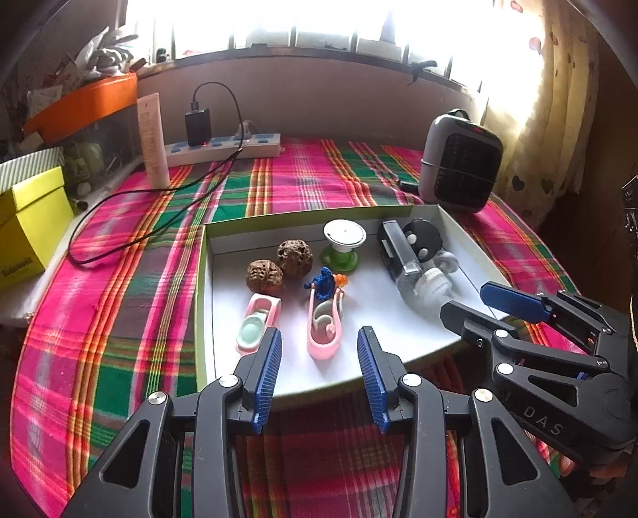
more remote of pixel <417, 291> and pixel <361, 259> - pixel <361, 259>
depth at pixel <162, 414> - 6 centimeters
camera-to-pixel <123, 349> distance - 14 centimeters
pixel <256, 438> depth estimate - 11 centimeters
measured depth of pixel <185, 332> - 16 centimeters
